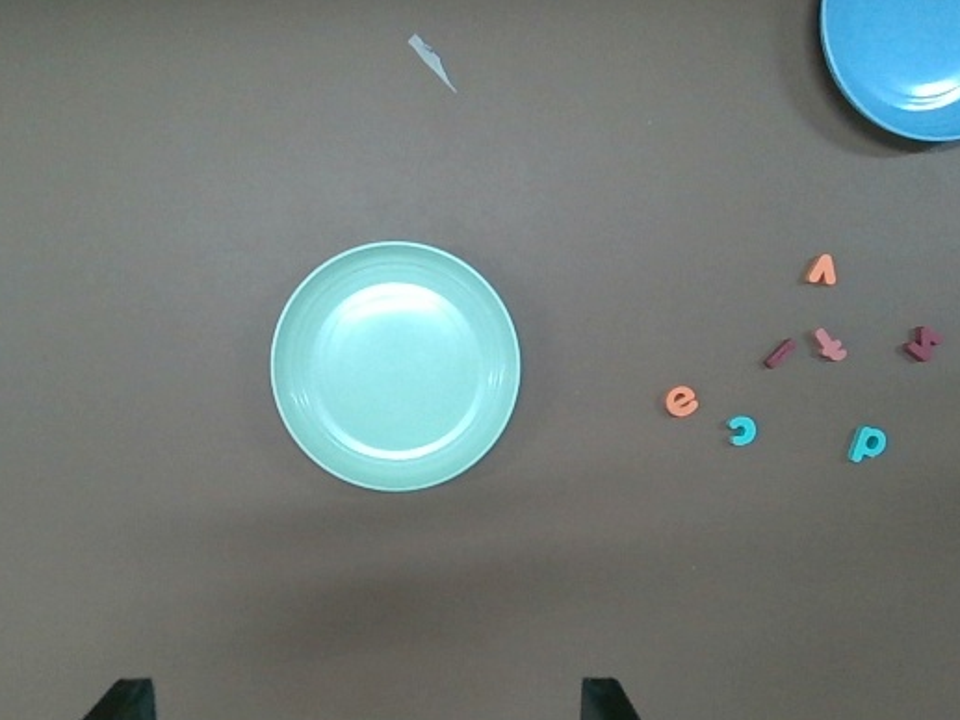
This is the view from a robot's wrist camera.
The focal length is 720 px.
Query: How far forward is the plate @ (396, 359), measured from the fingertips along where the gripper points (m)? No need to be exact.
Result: Approx. 0.43 m.
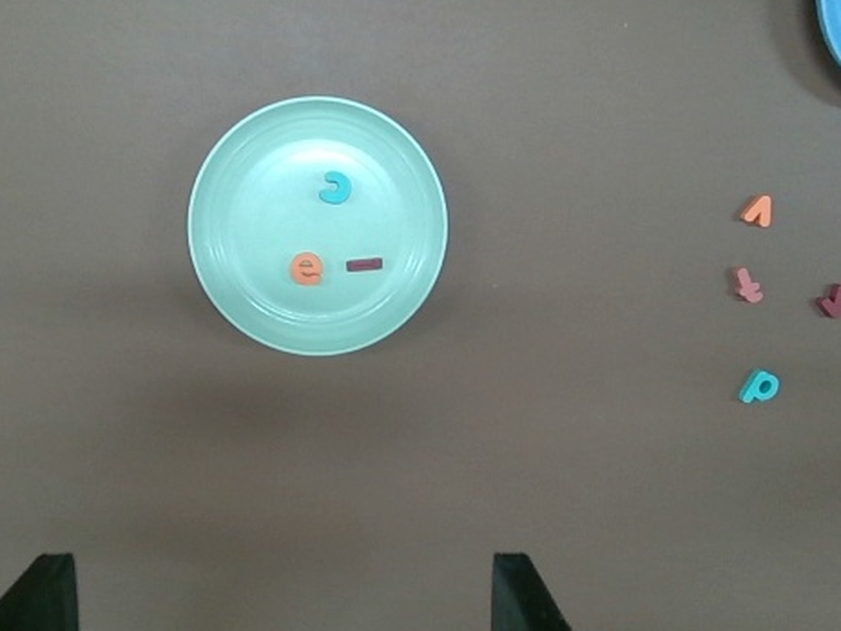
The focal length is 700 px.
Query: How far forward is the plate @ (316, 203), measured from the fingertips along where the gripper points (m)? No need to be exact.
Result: Approx. 0.40 m.
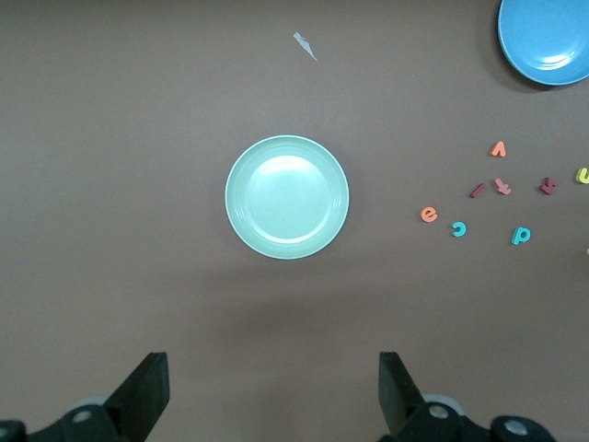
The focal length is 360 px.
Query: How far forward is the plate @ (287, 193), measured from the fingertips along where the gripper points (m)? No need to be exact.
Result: Approx. 0.43 m.
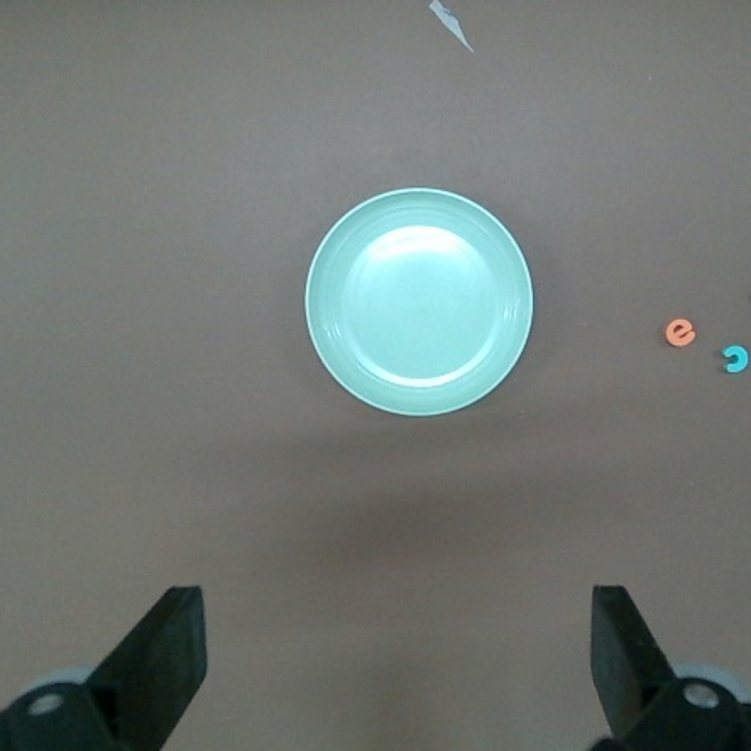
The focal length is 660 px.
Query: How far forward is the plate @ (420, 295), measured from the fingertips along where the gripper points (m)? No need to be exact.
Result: Approx. 0.43 m.
